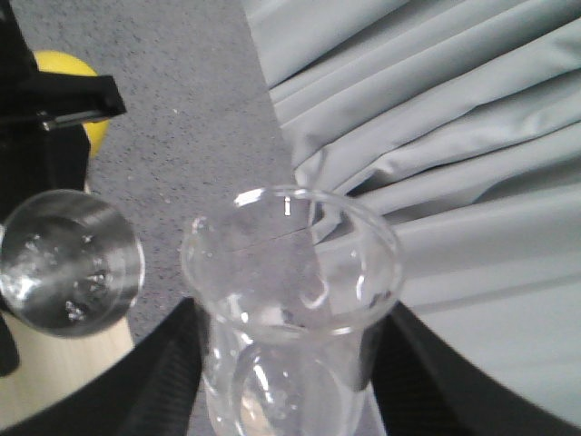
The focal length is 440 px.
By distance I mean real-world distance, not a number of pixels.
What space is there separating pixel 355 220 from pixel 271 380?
4.5 cm

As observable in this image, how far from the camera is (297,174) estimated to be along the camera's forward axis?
0.630m

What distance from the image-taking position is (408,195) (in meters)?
0.528

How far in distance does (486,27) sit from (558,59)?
7.8cm

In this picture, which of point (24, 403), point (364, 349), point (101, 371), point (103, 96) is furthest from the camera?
point (101, 371)

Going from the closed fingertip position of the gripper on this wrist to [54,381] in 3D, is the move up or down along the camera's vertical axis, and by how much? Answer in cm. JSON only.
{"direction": "down", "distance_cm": 7.5}

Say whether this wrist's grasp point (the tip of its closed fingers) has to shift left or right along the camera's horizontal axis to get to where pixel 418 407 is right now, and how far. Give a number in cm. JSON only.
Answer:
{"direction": "right", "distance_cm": 2.3}

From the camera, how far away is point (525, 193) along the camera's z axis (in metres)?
0.484

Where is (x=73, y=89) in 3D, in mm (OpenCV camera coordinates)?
(-87, -47, 177)

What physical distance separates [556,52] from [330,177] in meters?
0.279

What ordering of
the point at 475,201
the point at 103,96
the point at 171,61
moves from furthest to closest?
the point at 475,201 → the point at 171,61 → the point at 103,96

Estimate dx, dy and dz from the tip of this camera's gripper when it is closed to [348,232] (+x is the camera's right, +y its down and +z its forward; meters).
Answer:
(0.014, -0.025, 0.003)

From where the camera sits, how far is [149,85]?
17.29 inches

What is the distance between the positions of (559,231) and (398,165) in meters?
0.180

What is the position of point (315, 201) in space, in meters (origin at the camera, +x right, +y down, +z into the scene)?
(0.005, -0.002, 0.112)

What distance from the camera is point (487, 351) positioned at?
0.540 m

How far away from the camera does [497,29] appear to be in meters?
0.461

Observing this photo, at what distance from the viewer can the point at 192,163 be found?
1.509 feet

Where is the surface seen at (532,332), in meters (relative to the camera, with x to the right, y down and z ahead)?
(0.276, 0.144, 0.519)

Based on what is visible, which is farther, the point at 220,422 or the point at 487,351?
the point at 487,351

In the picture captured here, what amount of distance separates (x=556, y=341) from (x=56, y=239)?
53.4cm

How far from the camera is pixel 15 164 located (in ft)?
0.534

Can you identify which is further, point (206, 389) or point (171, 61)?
point (171, 61)

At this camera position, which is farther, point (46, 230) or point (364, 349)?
point (46, 230)

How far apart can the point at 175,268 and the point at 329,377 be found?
32.5cm

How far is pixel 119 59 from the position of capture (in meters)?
0.417

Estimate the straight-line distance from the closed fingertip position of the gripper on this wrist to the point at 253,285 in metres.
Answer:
0.017
